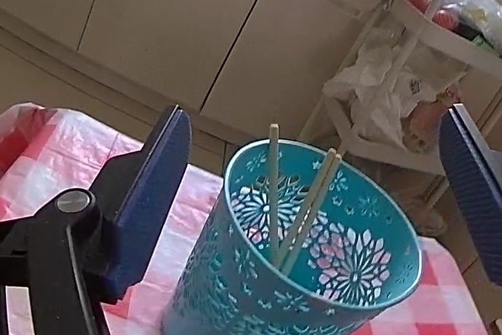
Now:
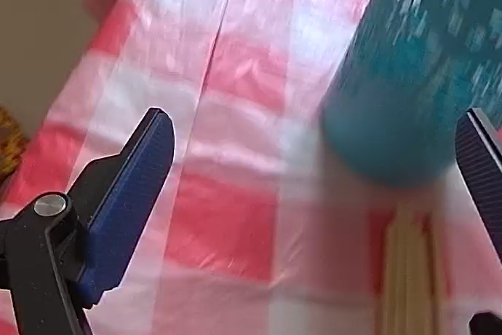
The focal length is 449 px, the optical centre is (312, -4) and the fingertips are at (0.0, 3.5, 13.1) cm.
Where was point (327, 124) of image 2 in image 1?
[165, 332]
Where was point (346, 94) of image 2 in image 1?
[177, 313]
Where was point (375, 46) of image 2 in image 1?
[193, 284]
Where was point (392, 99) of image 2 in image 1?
[209, 328]
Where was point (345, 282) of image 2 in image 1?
out of view
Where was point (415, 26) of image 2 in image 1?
[217, 284]
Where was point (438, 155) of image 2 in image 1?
out of view
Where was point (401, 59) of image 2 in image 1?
[211, 302]
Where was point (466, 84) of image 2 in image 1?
[266, 330]
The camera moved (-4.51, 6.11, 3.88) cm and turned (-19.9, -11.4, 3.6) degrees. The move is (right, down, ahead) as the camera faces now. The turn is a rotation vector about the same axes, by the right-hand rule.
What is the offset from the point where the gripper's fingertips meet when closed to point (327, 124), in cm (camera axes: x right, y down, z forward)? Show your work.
Match in image 1: (165, 332)
Lens distortion: too large to triangulate
Depth by eye ≈ 28.0 cm
Right of the camera ≈ 1.0 cm
Down from the camera ≈ 8.2 cm
From the fingertips = (right, down, depth) - fingertips = (1.0, 8.2, 28.0) - (0.0, 3.5, 13.1) = (1.0, 4.7, 14.9) cm
If I closed now, would that point be between the fingertips? no
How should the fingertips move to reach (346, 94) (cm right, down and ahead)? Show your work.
Match in image 1: (177, 313)
Lens distortion: too large to triangulate
Depth by eye ≈ 25.9 cm
Right of the camera = (x - centre x) · depth / focal length = (346 - 312) · 25.9 / 449 = 2.0 cm
Down from the camera = (y - centre y) · depth / focal length = (94 - (-4)) · 25.9 / 449 = 5.7 cm
From the fingertips = (right, down, depth) - fingertips = (2.0, 5.7, 25.9) - (0.0, 3.5, 13.1) = (2.0, 2.2, 12.8) cm
If I closed now, would that point be between the fingertips? no
